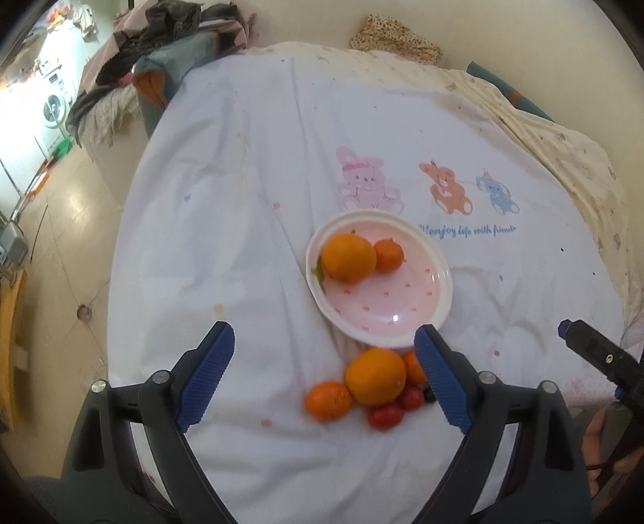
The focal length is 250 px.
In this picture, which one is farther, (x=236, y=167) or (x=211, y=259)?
(x=236, y=167)

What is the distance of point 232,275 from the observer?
26.3cm

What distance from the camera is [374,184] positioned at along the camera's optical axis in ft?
1.34

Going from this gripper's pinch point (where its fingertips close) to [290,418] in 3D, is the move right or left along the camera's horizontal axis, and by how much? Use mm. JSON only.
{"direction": "left", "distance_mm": 32}

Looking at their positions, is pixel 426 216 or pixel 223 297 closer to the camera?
pixel 223 297

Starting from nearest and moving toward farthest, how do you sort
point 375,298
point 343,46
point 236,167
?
point 375,298, point 236,167, point 343,46

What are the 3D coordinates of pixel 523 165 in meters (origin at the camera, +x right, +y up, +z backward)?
(0.652, 0.304, -0.569)

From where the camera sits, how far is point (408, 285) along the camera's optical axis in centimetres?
32.6

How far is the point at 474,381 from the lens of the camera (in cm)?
6.6

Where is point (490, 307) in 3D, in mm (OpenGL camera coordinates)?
(257, -75, -314)

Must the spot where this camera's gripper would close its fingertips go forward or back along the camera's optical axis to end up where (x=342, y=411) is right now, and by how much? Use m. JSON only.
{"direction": "forward", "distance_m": 0.072}

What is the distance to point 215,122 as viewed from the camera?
365 mm

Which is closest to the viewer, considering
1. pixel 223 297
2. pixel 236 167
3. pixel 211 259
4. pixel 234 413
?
pixel 234 413

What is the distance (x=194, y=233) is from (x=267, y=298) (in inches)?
4.98

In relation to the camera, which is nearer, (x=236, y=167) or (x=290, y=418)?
(x=290, y=418)

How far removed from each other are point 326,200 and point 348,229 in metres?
0.06

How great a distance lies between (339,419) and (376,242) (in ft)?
0.79

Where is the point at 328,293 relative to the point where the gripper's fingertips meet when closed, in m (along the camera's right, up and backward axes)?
(0.006, -0.006, -0.159)

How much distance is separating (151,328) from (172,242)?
4.33 inches

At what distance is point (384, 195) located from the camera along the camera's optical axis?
40.0cm

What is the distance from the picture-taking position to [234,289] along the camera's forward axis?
25.5 centimetres

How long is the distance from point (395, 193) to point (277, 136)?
23.7 cm

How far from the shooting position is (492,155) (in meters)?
0.56

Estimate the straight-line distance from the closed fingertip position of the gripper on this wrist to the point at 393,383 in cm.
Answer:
13.3

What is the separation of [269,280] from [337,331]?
0.10m

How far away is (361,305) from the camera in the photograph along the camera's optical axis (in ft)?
0.98

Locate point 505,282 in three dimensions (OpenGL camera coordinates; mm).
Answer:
(310, -40, -339)
